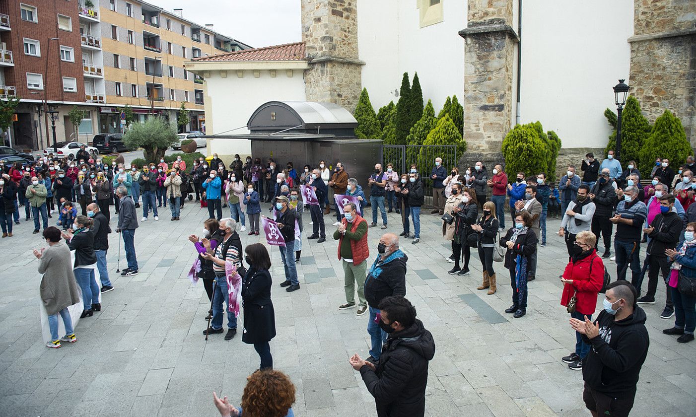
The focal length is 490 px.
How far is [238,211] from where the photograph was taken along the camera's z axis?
1452 cm

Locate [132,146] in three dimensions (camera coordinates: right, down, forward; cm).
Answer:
(-1371, -397, 3112)

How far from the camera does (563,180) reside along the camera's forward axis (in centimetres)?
1188

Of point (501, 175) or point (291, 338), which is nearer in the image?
point (291, 338)

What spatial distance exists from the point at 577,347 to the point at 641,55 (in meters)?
12.6

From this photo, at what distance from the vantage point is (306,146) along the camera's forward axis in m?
17.6

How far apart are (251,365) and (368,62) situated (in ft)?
57.6

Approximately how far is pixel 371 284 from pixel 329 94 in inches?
622

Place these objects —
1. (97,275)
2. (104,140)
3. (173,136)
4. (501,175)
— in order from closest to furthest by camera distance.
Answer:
(97,275) < (501,175) < (173,136) < (104,140)

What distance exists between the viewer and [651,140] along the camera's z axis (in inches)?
574

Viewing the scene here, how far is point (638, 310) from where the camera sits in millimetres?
3885

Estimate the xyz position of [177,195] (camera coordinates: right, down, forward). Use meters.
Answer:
(-5.40, -0.40, 15.51)

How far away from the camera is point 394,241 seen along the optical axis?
229 inches

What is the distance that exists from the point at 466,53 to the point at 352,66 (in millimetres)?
7112

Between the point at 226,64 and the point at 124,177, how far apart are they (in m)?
7.29

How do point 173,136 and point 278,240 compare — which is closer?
point 278,240

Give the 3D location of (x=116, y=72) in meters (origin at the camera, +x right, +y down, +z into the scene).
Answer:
(-23.55, -13.81, 49.69)

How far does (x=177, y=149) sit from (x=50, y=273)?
114 ft

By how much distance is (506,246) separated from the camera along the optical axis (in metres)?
7.23

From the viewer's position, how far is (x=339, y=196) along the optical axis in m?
11.4

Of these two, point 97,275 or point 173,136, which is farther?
point 173,136

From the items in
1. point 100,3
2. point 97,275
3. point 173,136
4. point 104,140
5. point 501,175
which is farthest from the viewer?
point 100,3

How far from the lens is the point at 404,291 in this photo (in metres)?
5.76
